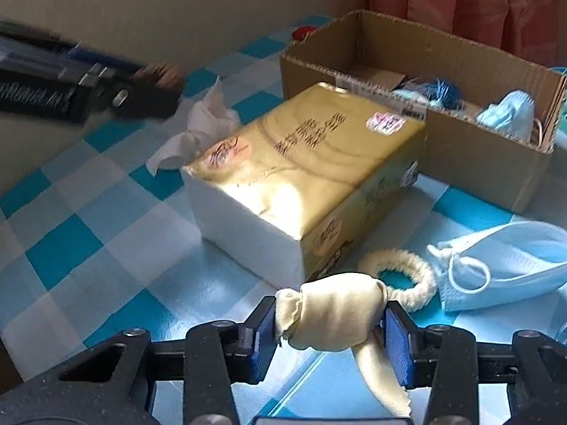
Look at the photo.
Suppose the white tissue and the cream scrunchie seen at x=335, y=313 switched positions. On which side of the white tissue would the cream scrunchie then be, right or left?
left
Which side of the cream scrunchie, right or left, should a spoon go if it must sit between the cream scrunchie and the white tissue in the picture?
left
If a ripple spread out evenly in all directions from the camera, which object would it pass first, the white tissue or the cream scrunchie?
the cream scrunchie
Assuming the white tissue and the cream scrunchie were identical in real size, which would cover fewer pixels, the cream scrunchie or the white tissue?
the white tissue
